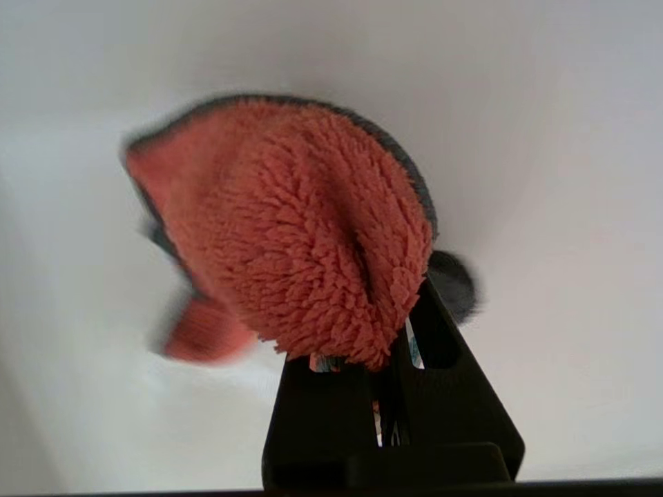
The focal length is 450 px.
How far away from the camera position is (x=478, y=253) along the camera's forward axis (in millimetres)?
220

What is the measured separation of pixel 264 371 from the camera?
9.49 inches

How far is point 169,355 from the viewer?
0.780 feet

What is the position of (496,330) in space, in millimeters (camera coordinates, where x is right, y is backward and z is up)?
(86, -230, -43)

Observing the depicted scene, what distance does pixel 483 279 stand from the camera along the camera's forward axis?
223 millimetres

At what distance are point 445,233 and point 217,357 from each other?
13.4 centimetres

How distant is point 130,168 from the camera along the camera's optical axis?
0.675ft

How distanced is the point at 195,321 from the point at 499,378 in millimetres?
164

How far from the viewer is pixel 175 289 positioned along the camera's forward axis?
22.8 centimetres

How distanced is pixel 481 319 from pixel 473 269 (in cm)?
2.8

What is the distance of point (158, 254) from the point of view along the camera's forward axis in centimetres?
22.2

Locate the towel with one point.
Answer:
[297,228]

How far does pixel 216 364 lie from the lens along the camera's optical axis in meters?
0.24

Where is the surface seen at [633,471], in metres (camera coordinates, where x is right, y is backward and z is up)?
(0.173, -0.253, -0.128)
